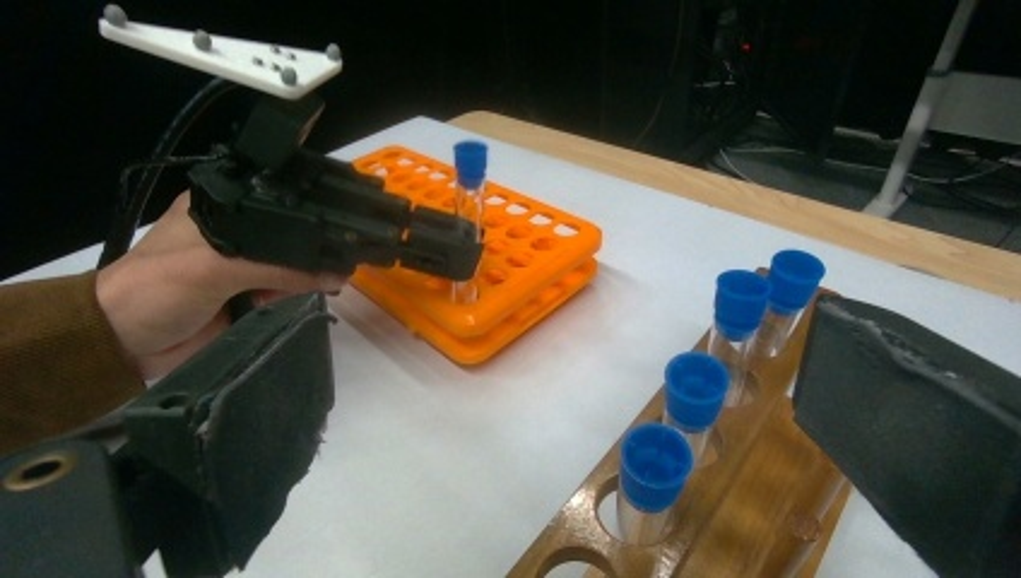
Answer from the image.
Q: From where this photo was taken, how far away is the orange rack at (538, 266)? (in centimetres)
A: The orange rack at (538, 266) sits about 31.1 centimetres away.
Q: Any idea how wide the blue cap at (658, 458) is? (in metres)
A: Something like 0.014 metres.
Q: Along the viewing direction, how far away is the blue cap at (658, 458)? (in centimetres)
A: It's roughly 12.0 centimetres from the lens.
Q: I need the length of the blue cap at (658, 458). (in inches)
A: Around 0.8 inches long.
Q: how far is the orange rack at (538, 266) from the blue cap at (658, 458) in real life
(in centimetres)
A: My estimate is 19.9 centimetres.
